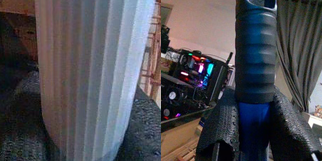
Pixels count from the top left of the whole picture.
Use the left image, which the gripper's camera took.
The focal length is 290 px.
The spot at pixel x=18, y=47 has a depth from the camera of 1038 mm.
Between the spot at pixel x=155, y=92 and the spot at pixel x=147, y=136, the one more in the foreground is the spot at pixel x=147, y=136.
The camera depth at the spot at pixel x=56, y=146 is 70 mm.
From the viewpoint of this photo, the spot at pixel x=149, y=106 is 80 mm away.
The spot at pixel x=127, y=139 and the spot at pixel x=18, y=47 sit about 1005 mm from each other.
The estimated depth of the spot at pixel x=127, y=139 from the camera is 71 mm.
Measured from the camera, the spot at pixel x=91, y=156 is 69 mm away.
